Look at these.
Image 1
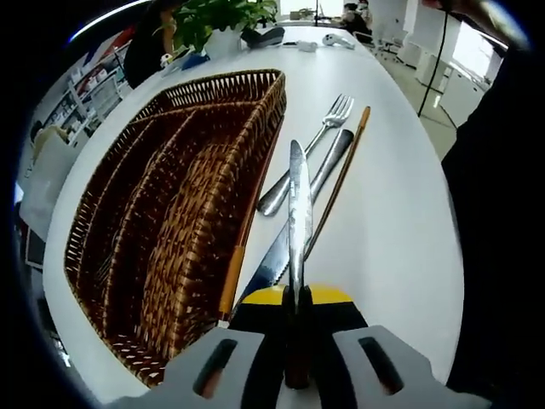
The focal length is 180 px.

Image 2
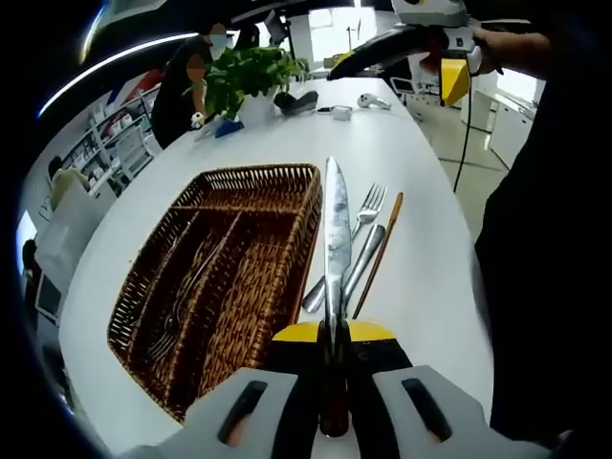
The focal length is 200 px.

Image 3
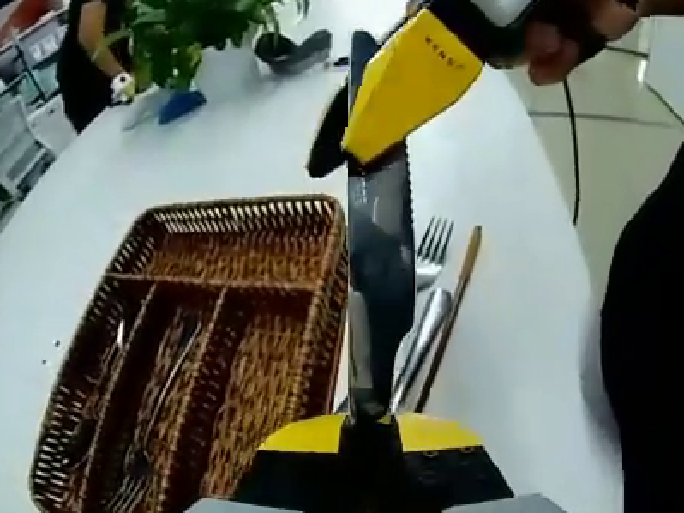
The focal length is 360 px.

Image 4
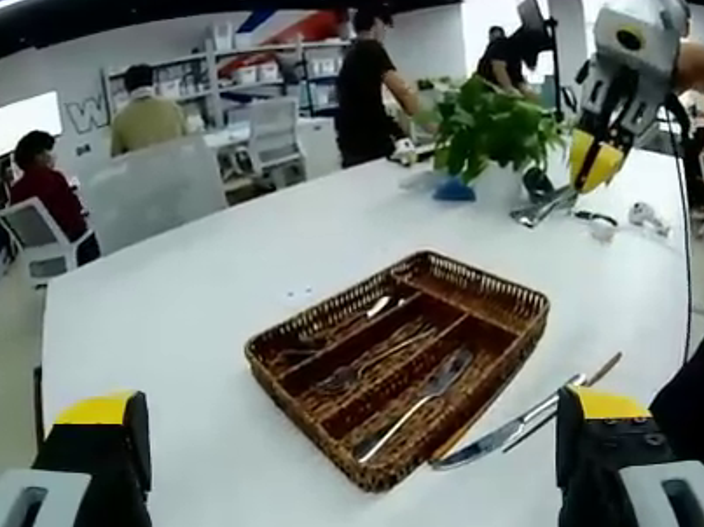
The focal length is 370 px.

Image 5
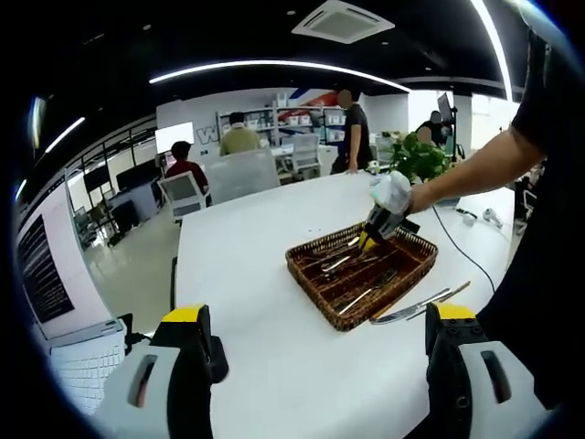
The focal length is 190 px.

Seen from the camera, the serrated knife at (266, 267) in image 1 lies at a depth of 129 mm.
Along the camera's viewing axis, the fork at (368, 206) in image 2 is 288 mm out.
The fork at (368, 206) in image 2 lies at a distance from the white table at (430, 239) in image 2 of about 101 mm.
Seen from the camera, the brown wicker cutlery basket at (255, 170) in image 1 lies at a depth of 158 mm.
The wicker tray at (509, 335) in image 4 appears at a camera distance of 431 mm.
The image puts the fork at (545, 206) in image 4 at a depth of 841 mm.
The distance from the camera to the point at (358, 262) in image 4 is 720 mm.
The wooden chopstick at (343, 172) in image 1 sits 166 mm from the camera.
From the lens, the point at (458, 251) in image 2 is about 222 mm away.
